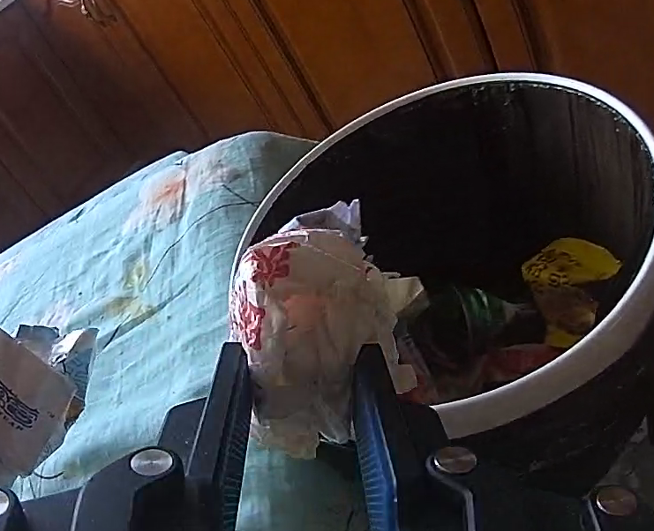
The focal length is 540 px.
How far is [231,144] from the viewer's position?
43.8 cm

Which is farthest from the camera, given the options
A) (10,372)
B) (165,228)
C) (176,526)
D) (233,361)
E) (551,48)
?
(551,48)

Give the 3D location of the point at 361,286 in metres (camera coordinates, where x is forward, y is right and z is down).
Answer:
(0.122, 0.008, 0.005)

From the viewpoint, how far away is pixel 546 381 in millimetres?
156

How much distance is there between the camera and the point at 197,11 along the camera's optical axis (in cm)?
95.0

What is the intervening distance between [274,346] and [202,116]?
125.5 cm

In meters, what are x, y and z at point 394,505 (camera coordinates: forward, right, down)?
(0.077, 0.011, 0.037)

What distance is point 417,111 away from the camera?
304 mm

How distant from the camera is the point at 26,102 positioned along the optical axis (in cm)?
143.7

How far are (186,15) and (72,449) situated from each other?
949 millimetres

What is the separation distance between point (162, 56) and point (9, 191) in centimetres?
72.5

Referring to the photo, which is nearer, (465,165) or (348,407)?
(348,407)

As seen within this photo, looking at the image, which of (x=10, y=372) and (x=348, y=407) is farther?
(x=10, y=372)

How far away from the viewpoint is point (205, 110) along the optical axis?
1240 mm

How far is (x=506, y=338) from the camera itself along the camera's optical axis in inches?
12.25

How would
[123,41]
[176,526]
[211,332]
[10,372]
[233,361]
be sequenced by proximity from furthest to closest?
[123,41] → [211,332] → [10,372] → [233,361] → [176,526]

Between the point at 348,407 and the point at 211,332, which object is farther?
the point at 211,332

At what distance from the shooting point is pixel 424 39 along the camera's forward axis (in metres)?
0.721

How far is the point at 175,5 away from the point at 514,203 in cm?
91.5

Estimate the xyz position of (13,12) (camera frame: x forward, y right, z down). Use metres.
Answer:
(1.333, -0.957, -0.761)

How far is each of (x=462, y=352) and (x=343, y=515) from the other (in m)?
0.139

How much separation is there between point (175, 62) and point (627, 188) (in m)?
1.113

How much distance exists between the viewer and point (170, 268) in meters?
0.337
